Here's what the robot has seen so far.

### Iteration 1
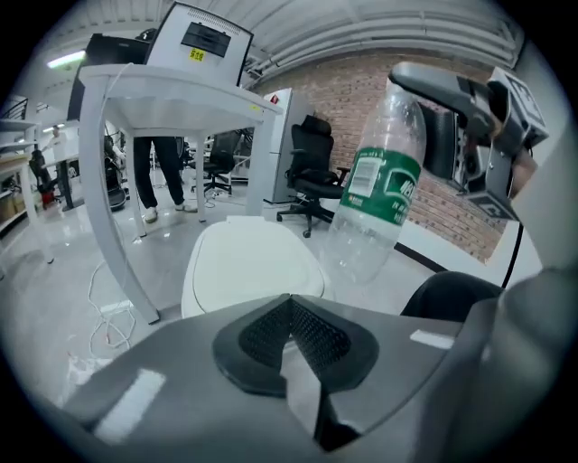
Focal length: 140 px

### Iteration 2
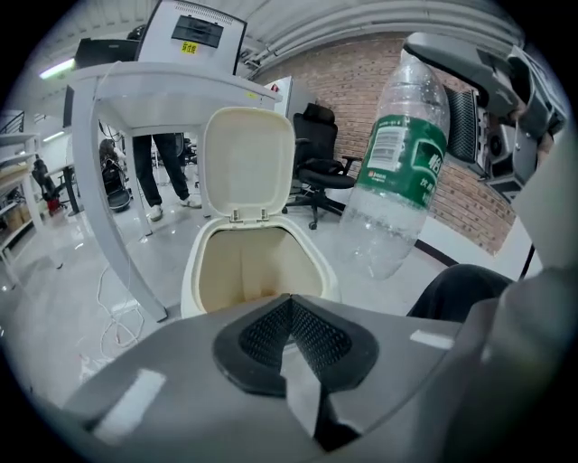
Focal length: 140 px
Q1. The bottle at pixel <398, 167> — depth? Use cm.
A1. 6.6

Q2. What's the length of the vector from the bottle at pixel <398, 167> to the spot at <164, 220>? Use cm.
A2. 142.9

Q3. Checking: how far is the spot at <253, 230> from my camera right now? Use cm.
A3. 30.6

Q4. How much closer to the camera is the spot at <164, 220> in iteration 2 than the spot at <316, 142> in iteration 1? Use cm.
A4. 34.6

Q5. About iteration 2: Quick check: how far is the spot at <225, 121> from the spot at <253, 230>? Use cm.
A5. 23.6

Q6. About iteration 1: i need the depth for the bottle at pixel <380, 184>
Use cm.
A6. 8.8

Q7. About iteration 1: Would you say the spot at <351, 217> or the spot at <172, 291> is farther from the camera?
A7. spot at <172, 291>

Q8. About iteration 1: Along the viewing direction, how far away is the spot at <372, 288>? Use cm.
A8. 73.9

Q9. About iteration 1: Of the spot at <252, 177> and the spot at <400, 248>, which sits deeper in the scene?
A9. spot at <400, 248>

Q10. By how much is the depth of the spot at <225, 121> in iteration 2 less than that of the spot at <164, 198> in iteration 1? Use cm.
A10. 121.6

